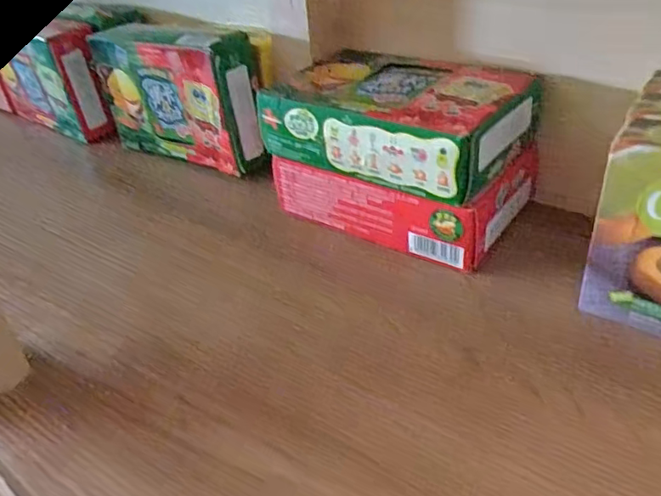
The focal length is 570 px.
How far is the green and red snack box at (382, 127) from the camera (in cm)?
33.6
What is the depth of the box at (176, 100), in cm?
42.4
